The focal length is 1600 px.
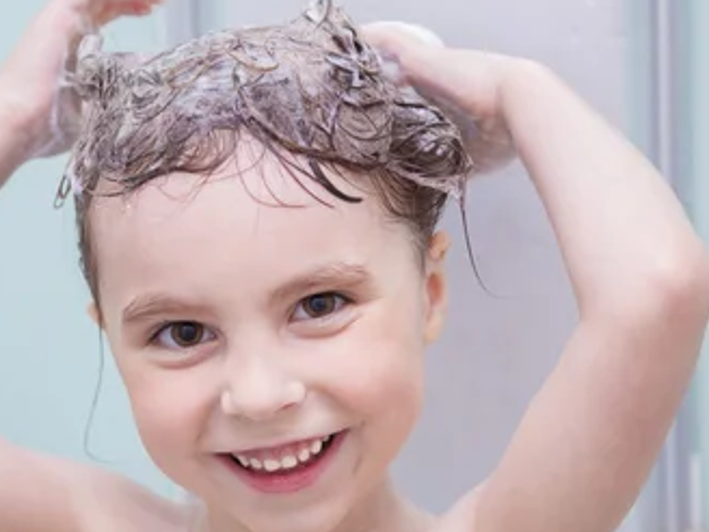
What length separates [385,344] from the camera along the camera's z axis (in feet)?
2.40

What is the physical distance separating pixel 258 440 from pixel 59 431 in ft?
1.69

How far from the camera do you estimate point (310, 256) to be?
713 mm

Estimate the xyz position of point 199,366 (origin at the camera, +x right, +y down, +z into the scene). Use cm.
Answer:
(-7, 5, 73)

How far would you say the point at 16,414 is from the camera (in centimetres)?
119

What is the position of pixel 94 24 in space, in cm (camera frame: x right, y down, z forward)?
(-15, -14, 93)

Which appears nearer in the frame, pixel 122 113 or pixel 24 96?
pixel 122 113

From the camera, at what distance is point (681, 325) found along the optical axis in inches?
28.0

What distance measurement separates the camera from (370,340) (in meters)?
0.73

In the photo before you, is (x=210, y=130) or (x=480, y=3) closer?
(x=210, y=130)

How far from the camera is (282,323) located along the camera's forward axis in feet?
2.35

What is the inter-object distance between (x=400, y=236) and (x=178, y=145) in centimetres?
11

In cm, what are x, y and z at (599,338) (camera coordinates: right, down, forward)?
(11, 3, 71)

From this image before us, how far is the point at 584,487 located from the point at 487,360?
0.31 metres

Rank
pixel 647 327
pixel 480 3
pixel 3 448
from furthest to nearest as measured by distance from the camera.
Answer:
pixel 480 3 > pixel 3 448 > pixel 647 327

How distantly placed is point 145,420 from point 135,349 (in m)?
0.03

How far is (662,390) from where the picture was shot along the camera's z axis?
718mm

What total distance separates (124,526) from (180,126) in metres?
0.24

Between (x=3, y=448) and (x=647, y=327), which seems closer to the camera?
(x=647, y=327)

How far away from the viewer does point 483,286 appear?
1.02m

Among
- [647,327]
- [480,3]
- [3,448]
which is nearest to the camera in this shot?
[647,327]

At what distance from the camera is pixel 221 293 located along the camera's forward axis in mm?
707

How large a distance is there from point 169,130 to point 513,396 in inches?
15.4
